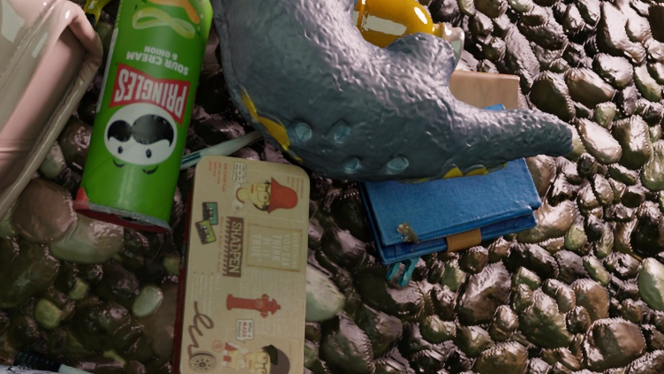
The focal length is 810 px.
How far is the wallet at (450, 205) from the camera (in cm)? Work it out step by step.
Opposite edges: (371, 225), (535, 184)
Physical size ≈ 13.2 cm
Size in the image = √((535 − 371)² + (225 − 184)²) = 169 px
Depth = focal length × physical size ÷ size in the image = 810 × 13.2 ÷ 169 = 63.3 cm
